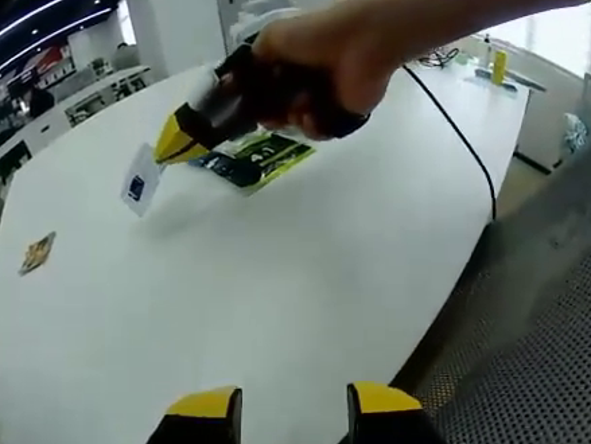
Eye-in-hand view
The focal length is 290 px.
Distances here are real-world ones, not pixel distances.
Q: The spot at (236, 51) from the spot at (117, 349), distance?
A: 24.8 cm
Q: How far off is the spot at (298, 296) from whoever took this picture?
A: 20.0 cm
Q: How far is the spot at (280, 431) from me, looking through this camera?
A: 13.0 cm
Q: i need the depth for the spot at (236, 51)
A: 19.3 cm
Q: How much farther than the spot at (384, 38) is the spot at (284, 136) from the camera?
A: 23.0 cm
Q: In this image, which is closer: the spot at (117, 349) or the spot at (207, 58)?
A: the spot at (117, 349)
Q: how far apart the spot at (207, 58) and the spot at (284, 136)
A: 276.9 cm
